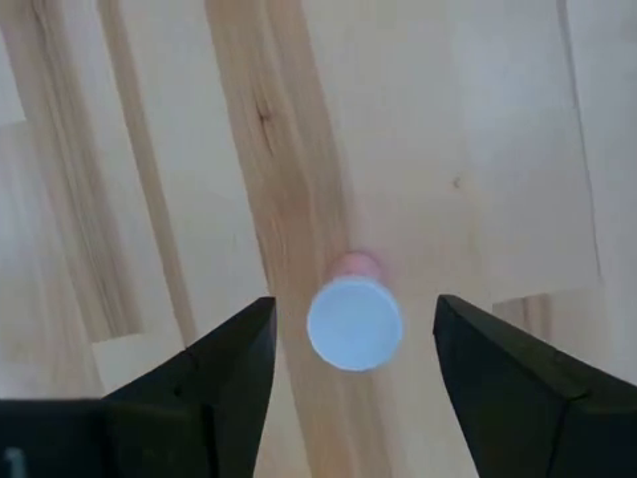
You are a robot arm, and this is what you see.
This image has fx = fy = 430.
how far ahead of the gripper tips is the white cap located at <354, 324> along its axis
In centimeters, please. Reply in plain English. Projected onto the approach axis, the distance from the fingertips to the white cap located at <354, 324> comes to 0.6 centimeters.
